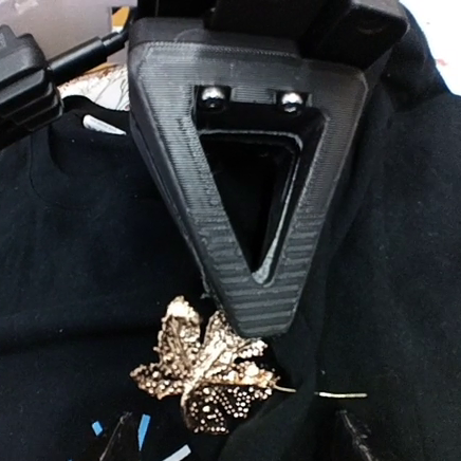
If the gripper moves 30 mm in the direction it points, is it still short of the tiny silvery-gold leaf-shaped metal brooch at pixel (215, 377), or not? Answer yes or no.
No.
